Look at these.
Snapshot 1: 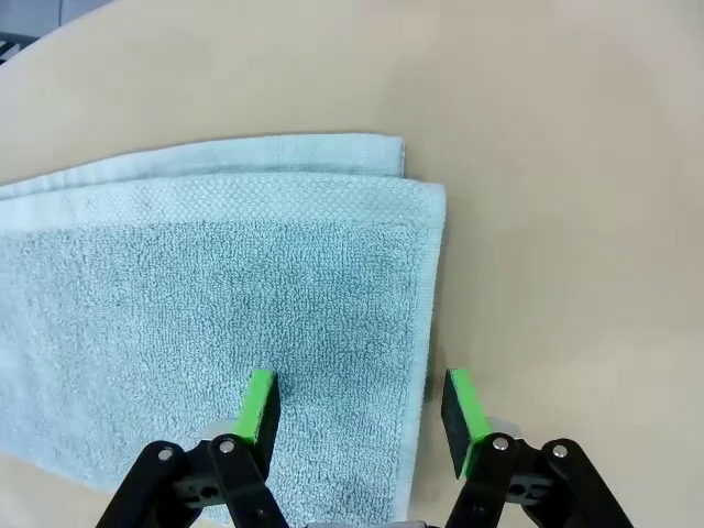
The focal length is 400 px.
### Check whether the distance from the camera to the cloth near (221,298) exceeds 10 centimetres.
Yes.

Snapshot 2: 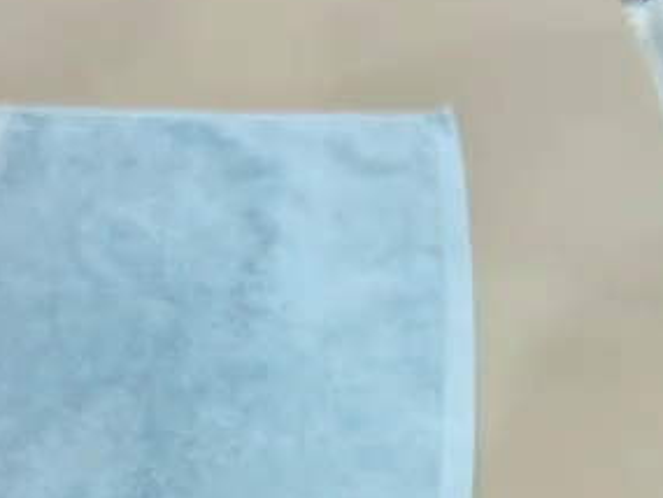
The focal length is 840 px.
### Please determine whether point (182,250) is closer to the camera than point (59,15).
Yes.

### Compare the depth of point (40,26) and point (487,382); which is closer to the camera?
Point (487,382).

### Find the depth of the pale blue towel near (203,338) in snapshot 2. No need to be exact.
48 centimetres.

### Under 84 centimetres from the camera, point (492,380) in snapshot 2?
Yes.

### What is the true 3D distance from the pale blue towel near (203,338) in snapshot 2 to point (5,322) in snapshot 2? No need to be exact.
12 centimetres.

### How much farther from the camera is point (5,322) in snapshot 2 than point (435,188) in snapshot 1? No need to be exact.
35 centimetres.

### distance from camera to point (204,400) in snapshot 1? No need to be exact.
17 centimetres.

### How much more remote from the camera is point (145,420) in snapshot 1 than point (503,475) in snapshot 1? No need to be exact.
9 centimetres.

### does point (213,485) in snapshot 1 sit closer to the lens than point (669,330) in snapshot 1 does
Yes.

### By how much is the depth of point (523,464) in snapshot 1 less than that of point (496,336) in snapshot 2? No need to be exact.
40 centimetres.

